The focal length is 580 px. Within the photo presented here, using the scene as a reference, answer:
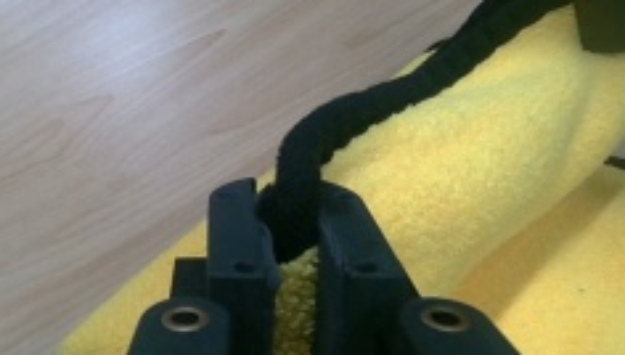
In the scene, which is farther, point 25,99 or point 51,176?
point 25,99

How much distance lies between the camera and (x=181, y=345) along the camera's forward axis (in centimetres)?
6.5

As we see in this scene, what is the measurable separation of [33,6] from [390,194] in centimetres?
26.0

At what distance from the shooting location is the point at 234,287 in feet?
0.252

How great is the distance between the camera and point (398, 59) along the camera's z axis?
29.0 cm

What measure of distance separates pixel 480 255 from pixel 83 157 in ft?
0.519

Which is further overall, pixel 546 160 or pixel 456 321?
pixel 546 160

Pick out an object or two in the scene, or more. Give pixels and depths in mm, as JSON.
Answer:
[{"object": "cloth", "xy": [478, 144], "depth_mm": 140}]

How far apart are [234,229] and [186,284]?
0.45 inches

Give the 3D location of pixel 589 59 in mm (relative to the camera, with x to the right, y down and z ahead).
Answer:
(79, -34, 182)

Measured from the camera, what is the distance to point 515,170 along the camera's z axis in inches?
5.75

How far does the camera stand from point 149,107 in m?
0.250

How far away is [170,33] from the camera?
0.287 metres

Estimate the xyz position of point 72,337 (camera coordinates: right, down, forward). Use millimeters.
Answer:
(-64, 43, 144)

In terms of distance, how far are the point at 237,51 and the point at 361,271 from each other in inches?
8.67

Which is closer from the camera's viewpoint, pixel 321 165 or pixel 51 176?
pixel 321 165

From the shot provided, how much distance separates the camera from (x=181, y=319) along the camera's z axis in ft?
0.236

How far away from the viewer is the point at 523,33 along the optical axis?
18.0 cm
